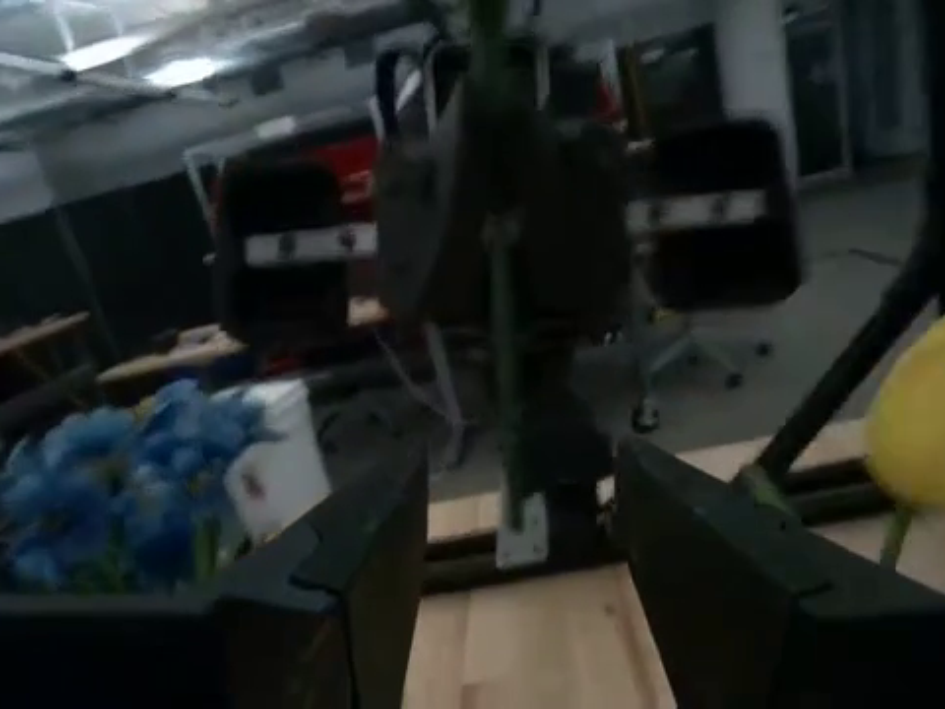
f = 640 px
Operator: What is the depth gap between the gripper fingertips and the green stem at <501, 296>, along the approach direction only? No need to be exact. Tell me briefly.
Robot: Estimated 9 centimeters.
